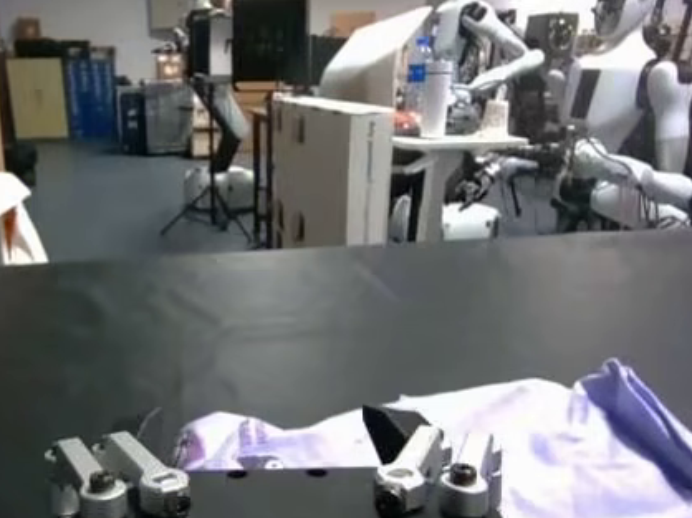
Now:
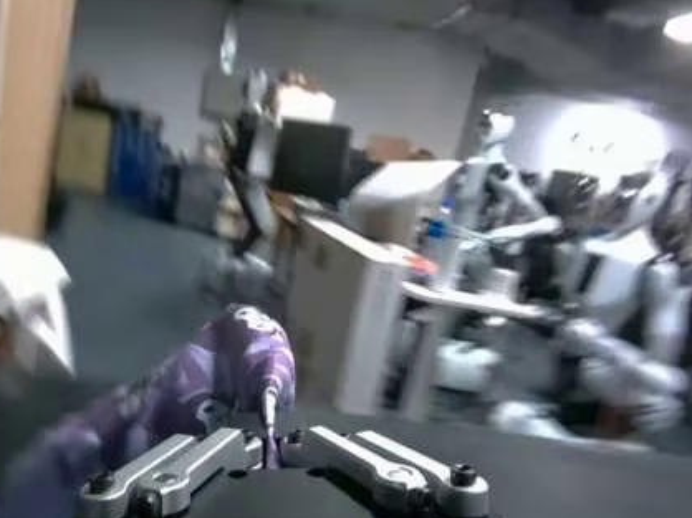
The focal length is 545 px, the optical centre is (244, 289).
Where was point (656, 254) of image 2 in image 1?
[653, 57]
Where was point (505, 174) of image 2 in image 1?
[480, 13]
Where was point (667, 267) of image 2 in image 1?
[669, 64]
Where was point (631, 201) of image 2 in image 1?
[622, 0]
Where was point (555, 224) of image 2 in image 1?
[541, 58]
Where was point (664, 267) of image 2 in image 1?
[666, 64]
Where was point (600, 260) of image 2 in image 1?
[595, 76]
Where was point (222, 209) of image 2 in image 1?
[194, 130]
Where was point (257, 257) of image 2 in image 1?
[238, 166]
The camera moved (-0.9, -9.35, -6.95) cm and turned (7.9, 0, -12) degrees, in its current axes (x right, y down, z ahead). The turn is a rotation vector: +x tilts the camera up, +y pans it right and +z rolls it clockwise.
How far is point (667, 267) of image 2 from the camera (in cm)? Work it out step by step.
In image 1: (669, 64)
Lens distortion: small
Without the rotation = (669, 64) rotated by (-7.9, 0, 12) degrees = (683, 235)
Parallax in y = 235 − 267 = -32 px
Pixels from centre = 235 − 289 = -54 px
Depth = (focal length × move down − pixels from centre × move ahead) ÷ parallax = (545 × (-9.35) − (-54) × (-6.95)) ÷ (-32) = (-5095.75 − 375.3) ÷ (-32) = -5471.05 ÷ (-32) = 171.0 cm
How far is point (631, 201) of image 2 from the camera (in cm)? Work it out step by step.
In image 1: (622, 0)
Lens distortion: small
Without the rotation = (622, 0) rotated by (-7.9, 0, 12) degrees = (645, 168)
Parallax in y = 168 − 201 = -33 px
Pixels from centre = 168 − 289 = -121 px
Depth = (focal length × move down − pixels from centre × move ahead) ÷ parallax = (545 × (-9.35) − (-121) × (-6.95)) ÷ (-33) = (-5095.75 − 840.95) ÷ (-33) = -5936.7 ÷ (-33) = 179.9 cm
